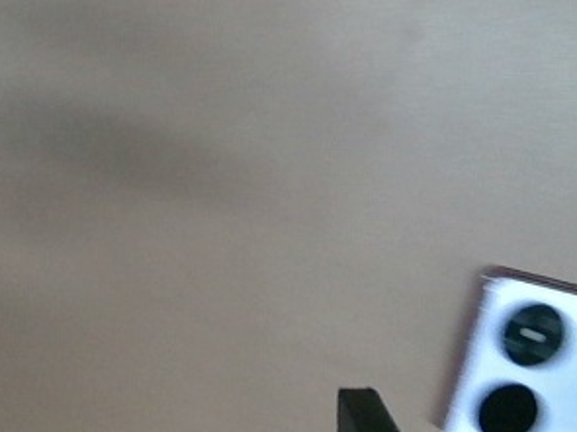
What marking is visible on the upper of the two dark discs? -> A short, pale bar is visible near its centre.
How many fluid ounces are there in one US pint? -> 16 US fluid ounces
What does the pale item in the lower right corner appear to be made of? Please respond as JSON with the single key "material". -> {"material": "a hard material, such as plastic or glass"}
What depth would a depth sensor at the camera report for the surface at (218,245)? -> 37.5cm
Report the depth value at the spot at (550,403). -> 38.9cm
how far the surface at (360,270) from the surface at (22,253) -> 16.9cm
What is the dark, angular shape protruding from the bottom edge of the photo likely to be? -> It is likely to be a finger or jaw of the gripper.
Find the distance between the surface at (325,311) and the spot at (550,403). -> 11.1cm
